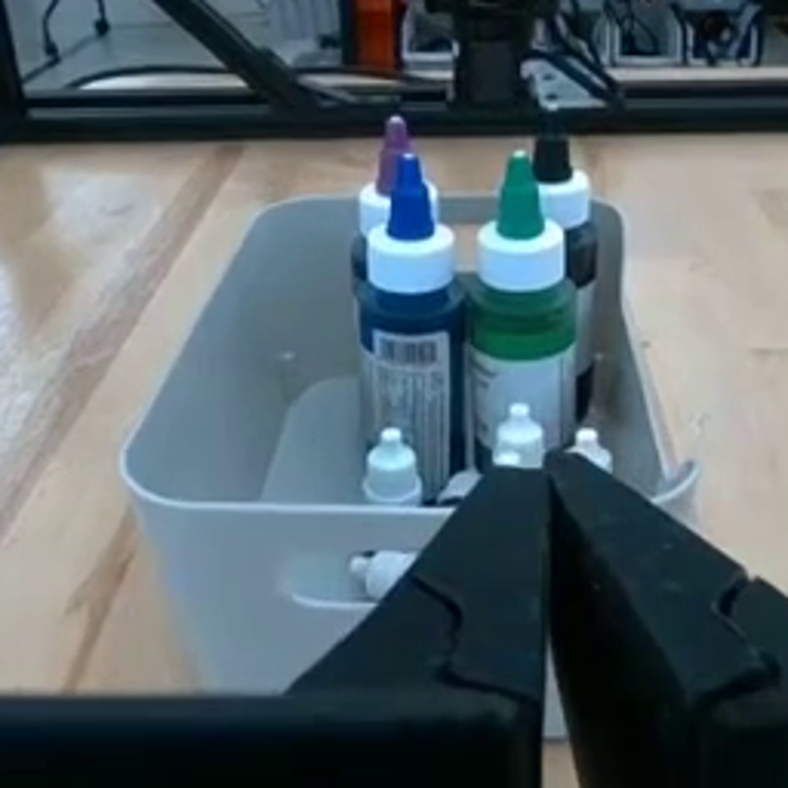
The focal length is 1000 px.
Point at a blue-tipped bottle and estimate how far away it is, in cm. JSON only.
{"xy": [410, 293], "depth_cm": 31.0}
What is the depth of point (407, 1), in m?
2.38
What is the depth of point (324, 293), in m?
0.40
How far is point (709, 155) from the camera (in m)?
0.67
